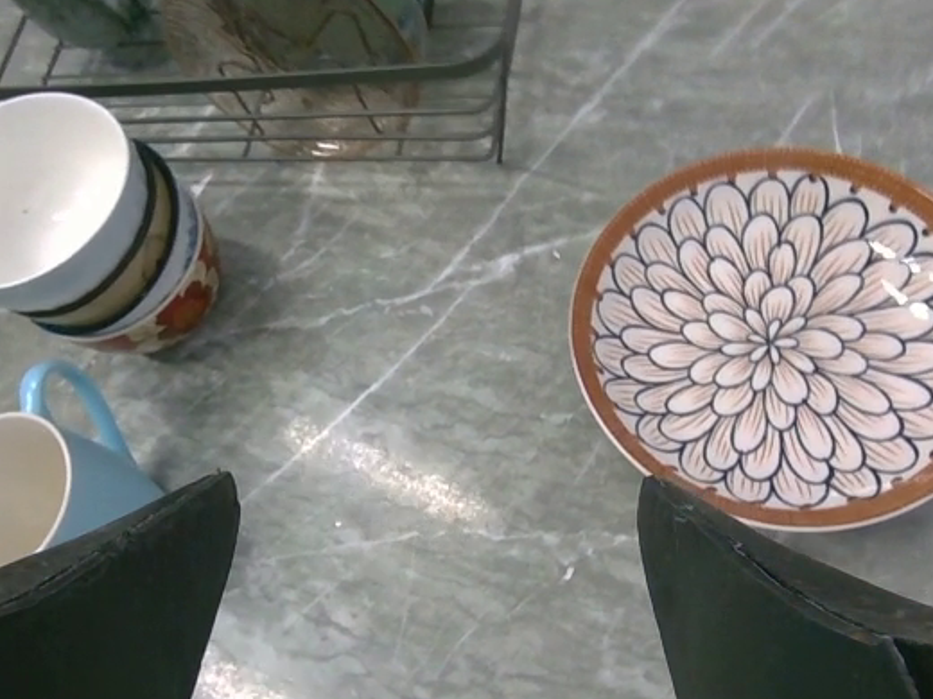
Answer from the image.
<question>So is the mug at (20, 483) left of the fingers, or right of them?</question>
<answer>left</answer>
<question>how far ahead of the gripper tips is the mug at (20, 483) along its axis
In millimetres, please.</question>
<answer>122</answer>
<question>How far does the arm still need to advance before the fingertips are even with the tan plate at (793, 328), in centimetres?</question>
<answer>19.1</answer>
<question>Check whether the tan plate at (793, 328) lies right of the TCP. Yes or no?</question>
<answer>yes</answer>
